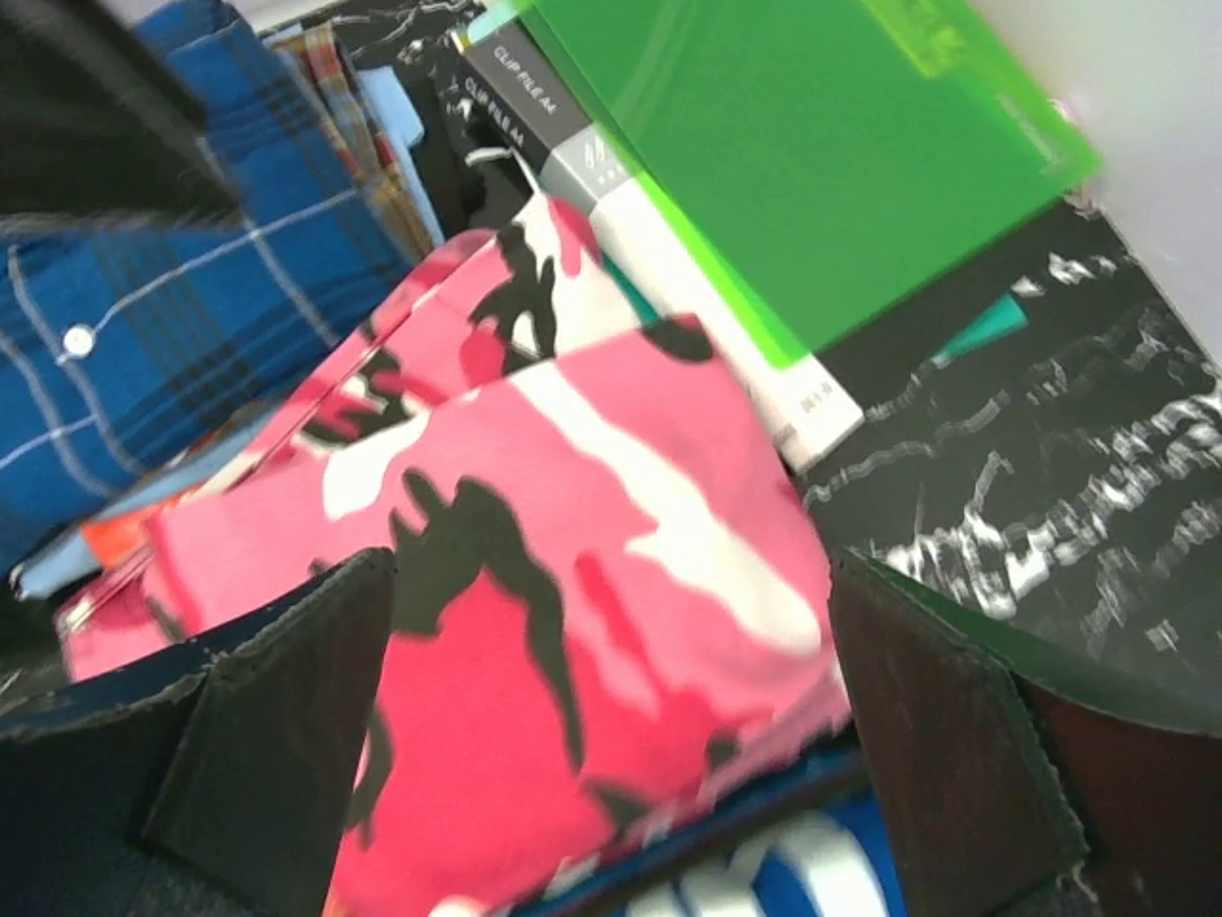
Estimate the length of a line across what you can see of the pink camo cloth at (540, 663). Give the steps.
True size ≈ 25.3 cm
Edges: (296, 402), (684, 818)
Size in the image = √((684 − 296)² + (818 − 402)²) = 569 px
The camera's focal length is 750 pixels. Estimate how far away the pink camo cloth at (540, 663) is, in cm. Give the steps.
Depth = focal length × true size ÷ size in the image = 750 × 25.3 ÷ 569 = 33.3 cm
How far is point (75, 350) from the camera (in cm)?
34.3
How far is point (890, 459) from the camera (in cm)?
43.5
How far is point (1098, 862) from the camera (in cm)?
6.7
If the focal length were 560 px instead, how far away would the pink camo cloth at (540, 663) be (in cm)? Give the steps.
Depth = focal length × true size ÷ size in the image = 560 × 25.3 ÷ 569 = 24.9 cm
